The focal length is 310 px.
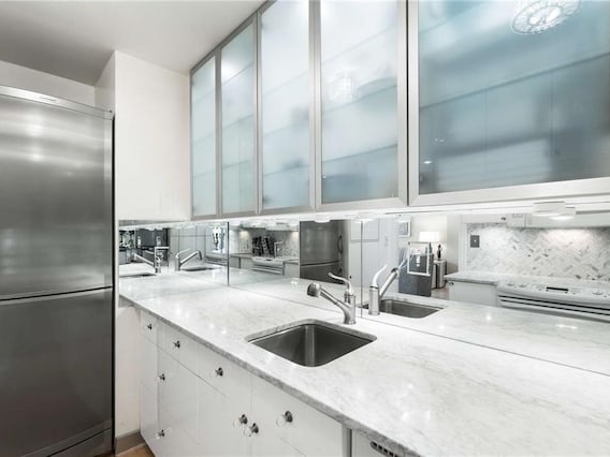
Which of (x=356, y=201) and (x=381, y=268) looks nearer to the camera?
(x=356, y=201)

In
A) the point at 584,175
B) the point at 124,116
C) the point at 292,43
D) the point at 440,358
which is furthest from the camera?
the point at 124,116

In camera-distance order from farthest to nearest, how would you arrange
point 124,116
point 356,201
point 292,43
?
point 124,116 → point 292,43 → point 356,201

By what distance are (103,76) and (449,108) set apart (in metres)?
2.44

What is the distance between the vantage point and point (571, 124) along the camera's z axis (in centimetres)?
84

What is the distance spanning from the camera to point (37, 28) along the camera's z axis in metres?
1.76

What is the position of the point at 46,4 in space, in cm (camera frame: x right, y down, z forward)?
(-134, -116, 157)

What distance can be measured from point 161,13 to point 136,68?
60cm

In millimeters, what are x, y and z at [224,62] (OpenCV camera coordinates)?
(-521, -1076, 1997)

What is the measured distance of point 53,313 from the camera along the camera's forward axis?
5.64ft

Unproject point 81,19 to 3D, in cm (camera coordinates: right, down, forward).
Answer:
(-125, -116, 170)

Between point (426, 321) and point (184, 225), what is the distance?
6.02 feet

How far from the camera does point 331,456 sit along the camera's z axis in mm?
797

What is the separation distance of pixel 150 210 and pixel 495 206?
2082mm

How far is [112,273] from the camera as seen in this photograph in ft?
6.41

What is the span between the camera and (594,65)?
807 mm

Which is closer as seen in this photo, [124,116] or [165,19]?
[165,19]

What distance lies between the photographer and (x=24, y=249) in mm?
1628

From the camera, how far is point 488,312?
1.33m

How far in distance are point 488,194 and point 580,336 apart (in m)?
0.66

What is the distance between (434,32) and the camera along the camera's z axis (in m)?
1.07

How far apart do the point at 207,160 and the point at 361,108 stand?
130cm

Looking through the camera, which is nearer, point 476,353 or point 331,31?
point 476,353
